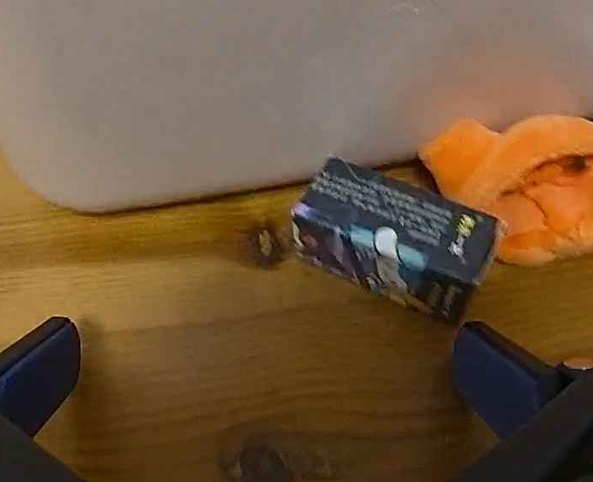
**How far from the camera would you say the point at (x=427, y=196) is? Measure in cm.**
16.7

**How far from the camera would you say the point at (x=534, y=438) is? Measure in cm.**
7.9

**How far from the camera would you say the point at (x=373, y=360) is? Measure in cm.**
16.7

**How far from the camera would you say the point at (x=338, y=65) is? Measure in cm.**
14.9

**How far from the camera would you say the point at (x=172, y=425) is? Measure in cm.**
15.5

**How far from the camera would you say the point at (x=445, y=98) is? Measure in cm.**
16.9

